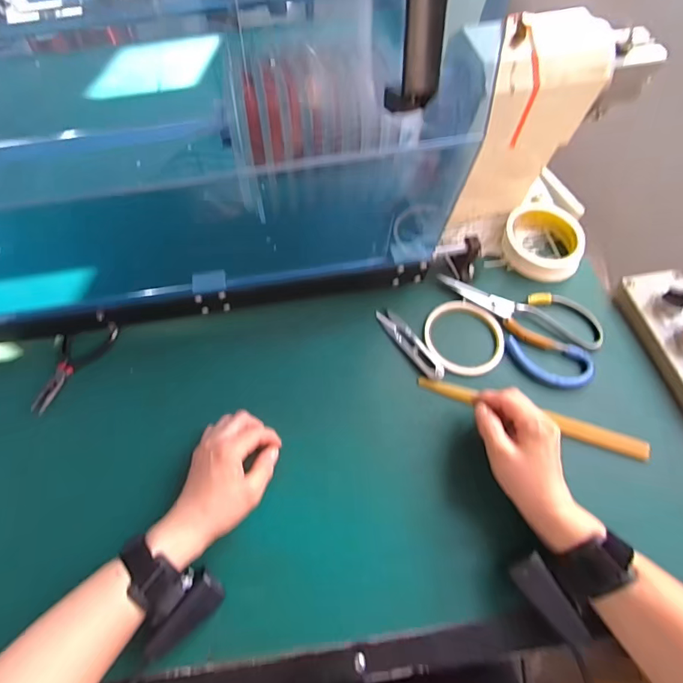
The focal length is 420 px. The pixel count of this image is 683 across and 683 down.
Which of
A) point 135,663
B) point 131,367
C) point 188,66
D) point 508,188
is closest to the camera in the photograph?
point 135,663

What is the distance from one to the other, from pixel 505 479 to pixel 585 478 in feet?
0.765

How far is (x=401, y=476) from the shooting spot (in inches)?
18.67

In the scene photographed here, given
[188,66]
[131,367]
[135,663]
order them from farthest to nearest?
1. [188,66]
2. [131,367]
3. [135,663]

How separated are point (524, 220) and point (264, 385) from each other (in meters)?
0.415

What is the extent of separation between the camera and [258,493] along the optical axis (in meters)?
0.393

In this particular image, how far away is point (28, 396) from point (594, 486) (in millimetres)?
684

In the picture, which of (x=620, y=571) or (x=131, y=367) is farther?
(x=131, y=367)

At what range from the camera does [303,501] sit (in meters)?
0.480

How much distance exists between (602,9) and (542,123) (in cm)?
26.0

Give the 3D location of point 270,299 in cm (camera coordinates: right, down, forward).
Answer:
(-8.8, -5.2, 49.4)

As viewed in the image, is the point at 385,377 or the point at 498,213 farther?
the point at 498,213

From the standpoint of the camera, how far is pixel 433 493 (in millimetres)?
462

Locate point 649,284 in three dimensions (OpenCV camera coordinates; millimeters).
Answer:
(366, -73, 545)

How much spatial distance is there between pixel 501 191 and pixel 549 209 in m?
0.076

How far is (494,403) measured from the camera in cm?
43.7

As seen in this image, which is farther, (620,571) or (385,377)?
(385,377)

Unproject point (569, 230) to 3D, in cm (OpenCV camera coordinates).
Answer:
(29.2, -14.8, 57.3)

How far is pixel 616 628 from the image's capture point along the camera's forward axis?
381 millimetres

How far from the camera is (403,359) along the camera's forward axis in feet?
1.617

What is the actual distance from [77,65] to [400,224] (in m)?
0.732

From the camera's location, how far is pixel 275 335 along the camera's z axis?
49.8 cm

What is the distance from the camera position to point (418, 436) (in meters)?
0.472
